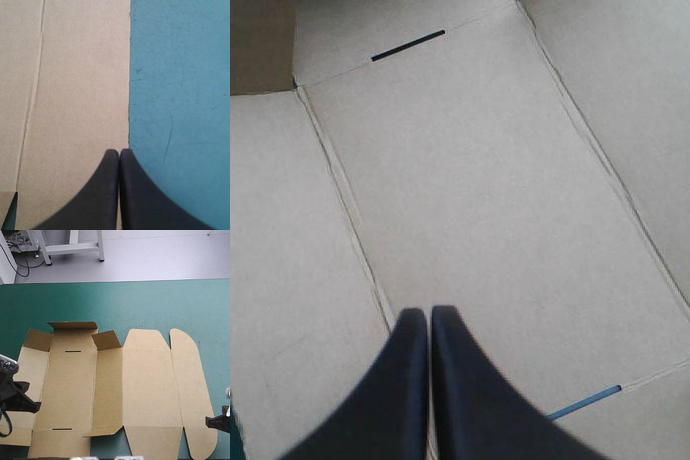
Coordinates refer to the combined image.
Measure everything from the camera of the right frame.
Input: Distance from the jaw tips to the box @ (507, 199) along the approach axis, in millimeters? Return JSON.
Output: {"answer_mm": 218}
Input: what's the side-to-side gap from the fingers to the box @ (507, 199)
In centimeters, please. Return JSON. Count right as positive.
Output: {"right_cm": 5.8}
